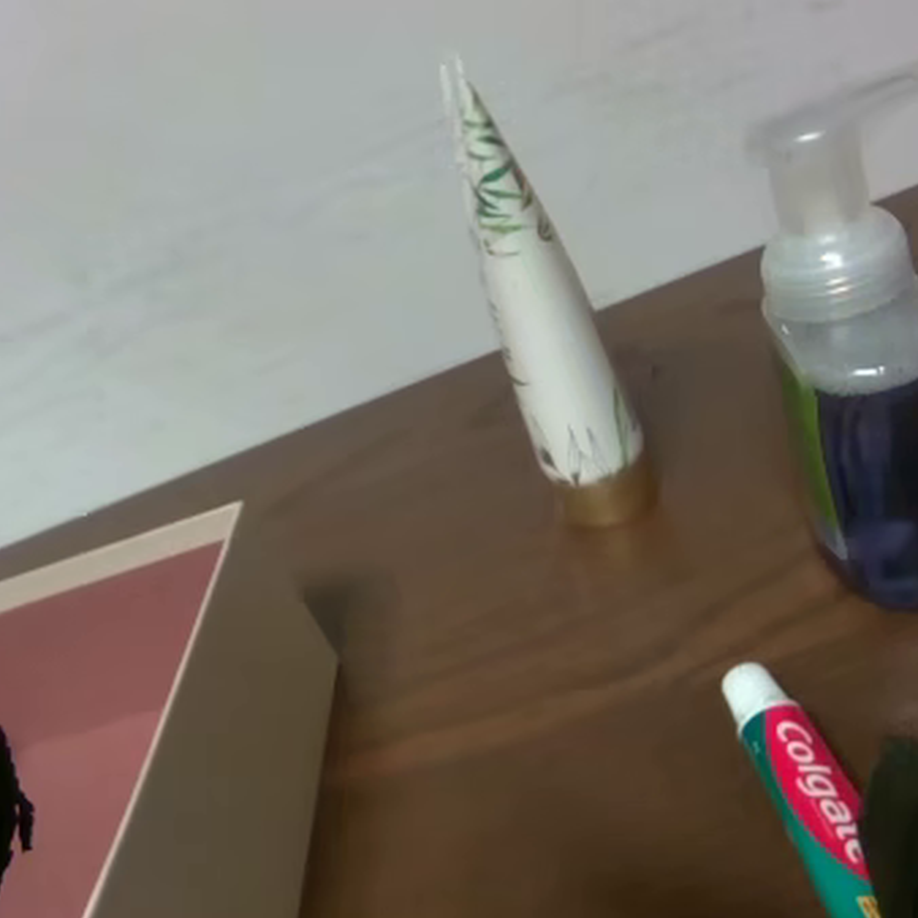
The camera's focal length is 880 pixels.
Teleop check — nudging the hand 58 mm forward, would it still be short of the toothpaste tube at pixel (x=799, y=769)?
Options: No | Yes
Answer: Yes
What left-right shift would put the TCP in line with the toothpaste tube at pixel (x=799, y=769)?
Options: left by 104 mm | right by 104 mm
Answer: right by 104 mm
